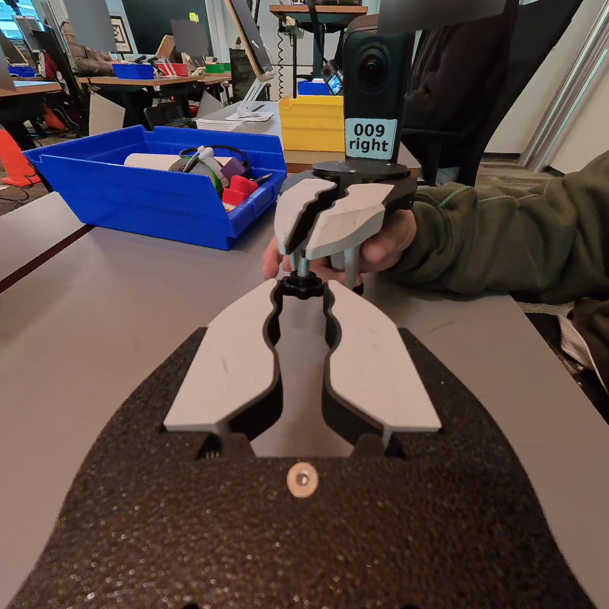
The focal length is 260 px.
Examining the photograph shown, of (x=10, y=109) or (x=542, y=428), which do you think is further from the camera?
(x=10, y=109)

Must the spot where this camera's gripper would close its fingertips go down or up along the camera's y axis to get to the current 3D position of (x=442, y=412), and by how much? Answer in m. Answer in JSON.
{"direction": "down", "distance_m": 0.038}

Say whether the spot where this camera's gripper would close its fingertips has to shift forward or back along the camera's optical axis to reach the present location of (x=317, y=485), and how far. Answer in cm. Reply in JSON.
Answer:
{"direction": "back", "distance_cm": 9.4}

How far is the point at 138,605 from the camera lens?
0.036m

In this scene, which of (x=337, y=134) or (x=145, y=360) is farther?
(x=337, y=134)

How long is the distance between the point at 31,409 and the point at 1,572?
0.327 ft

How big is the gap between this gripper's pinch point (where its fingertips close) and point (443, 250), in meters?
0.189

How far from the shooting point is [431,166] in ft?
2.921

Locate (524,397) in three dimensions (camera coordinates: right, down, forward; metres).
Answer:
(0.177, 0.075, 0.206)

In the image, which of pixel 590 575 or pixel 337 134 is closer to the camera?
pixel 590 575

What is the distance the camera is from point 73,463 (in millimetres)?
170

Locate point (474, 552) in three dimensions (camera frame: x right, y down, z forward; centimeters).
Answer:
(2.7, 3.9, 4.1)

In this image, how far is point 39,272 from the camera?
0.318m

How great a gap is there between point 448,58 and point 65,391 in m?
1.113

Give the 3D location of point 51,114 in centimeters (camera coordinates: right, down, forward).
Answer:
(-385.3, -289.6, 389.1)

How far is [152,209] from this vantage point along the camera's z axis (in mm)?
338

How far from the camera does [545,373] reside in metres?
0.222

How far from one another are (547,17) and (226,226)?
1.112 m

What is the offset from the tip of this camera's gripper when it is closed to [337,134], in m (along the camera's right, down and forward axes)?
(0.087, -0.426, 0.514)

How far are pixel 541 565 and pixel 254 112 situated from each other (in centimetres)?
142.2

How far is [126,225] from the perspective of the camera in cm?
37.8

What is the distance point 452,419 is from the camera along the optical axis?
64mm

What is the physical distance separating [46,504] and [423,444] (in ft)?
0.736

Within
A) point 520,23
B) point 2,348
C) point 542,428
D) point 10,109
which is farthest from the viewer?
point 10,109

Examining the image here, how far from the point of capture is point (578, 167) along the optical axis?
8.598ft

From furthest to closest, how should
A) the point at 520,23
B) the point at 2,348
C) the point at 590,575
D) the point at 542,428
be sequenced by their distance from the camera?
1. the point at 520,23
2. the point at 2,348
3. the point at 542,428
4. the point at 590,575

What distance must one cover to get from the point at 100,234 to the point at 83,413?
30.5 cm
